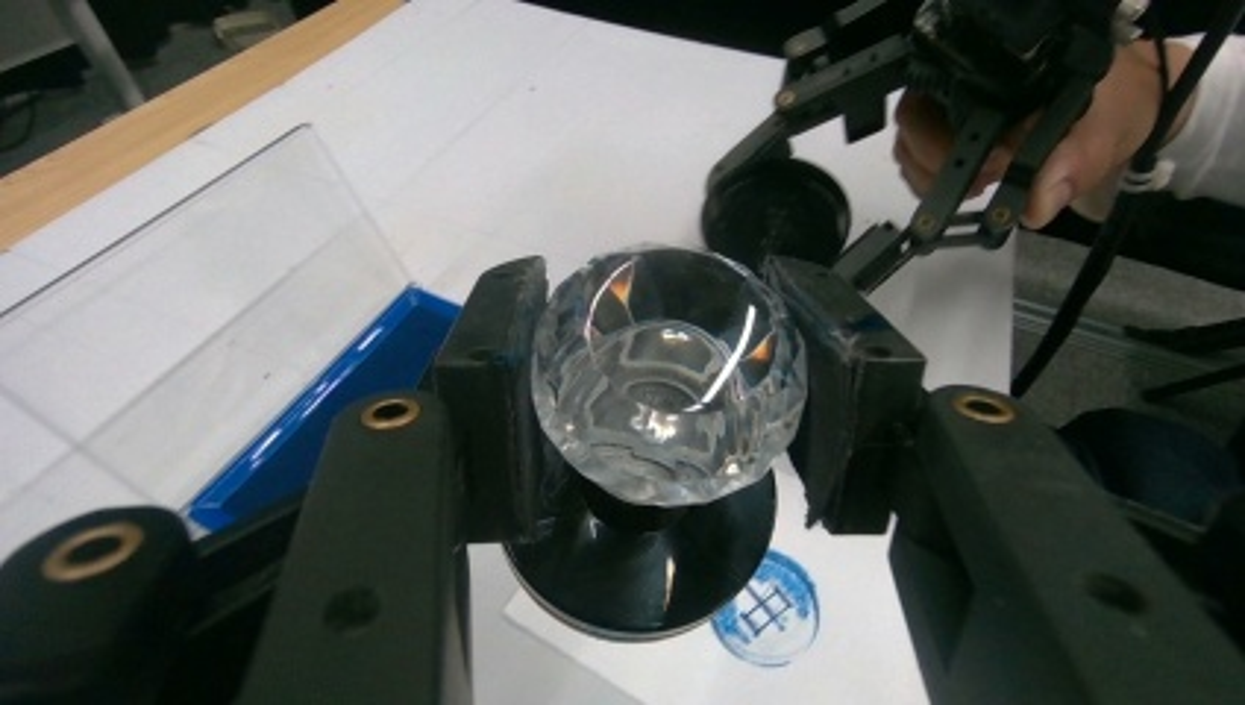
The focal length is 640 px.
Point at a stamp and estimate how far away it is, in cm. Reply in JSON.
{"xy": [767, 612], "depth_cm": 22.7}
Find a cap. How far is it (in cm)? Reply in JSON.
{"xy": [773, 210], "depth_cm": 23.8}
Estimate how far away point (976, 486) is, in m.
0.064
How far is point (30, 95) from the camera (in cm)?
166.0
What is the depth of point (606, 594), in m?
0.106
